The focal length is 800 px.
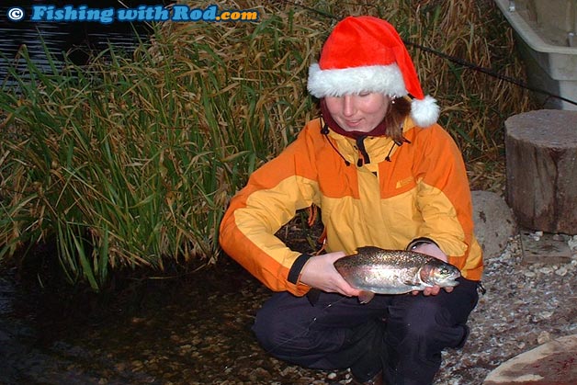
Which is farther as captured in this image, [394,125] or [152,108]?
[152,108]

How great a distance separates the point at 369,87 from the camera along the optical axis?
8.22 feet

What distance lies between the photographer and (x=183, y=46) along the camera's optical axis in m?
4.62

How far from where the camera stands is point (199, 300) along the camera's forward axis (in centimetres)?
404

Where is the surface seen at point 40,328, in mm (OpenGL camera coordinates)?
(-1193, -655, -3842)

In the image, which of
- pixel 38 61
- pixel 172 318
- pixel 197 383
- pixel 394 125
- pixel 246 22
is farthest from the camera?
pixel 38 61

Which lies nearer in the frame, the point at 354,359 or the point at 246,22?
the point at 354,359

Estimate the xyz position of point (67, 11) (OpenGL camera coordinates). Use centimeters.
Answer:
(-192, 157, -693)

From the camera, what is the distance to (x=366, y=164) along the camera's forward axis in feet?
8.64

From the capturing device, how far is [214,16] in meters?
4.86

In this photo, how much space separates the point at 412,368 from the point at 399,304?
8.4 inches

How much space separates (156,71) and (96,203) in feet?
2.65

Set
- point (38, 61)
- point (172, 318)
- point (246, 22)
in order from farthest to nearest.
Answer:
point (38, 61) → point (246, 22) → point (172, 318)

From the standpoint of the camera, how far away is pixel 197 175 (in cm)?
429

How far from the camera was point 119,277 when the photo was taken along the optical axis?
4266mm

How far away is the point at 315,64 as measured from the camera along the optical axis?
2.71m

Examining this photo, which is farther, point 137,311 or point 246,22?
point 246,22

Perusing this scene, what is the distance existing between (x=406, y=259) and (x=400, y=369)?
571 millimetres

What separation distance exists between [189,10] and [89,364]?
2.43 m

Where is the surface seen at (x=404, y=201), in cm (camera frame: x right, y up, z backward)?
(39, -3, -266)

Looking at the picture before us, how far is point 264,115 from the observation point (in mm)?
4355

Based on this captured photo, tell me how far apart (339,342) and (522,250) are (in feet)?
4.86

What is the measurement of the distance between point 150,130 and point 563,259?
2.18m
